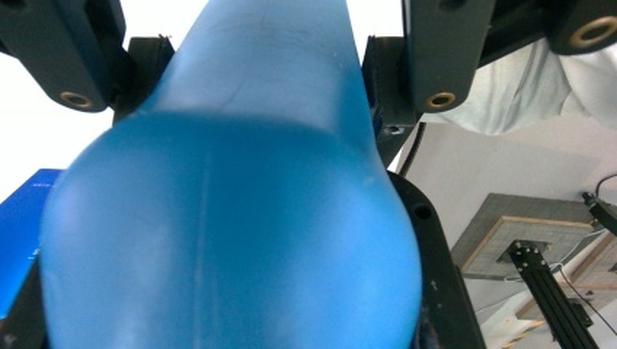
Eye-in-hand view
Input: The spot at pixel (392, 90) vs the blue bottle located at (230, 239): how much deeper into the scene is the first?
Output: approx. 3.5 cm
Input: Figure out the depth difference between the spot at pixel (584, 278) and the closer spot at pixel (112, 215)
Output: approx. 163.4 cm
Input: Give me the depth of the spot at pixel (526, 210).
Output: approx. 134.3 cm
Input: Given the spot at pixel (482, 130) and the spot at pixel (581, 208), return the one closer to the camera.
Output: the spot at pixel (482, 130)
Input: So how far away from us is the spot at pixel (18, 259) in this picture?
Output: approx. 25.8 cm
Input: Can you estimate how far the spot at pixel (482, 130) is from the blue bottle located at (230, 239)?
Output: approx. 51.4 cm
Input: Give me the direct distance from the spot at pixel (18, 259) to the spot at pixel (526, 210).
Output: approx. 159.4 cm
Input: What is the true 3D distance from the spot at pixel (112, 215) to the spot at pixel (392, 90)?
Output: approx. 6.2 cm
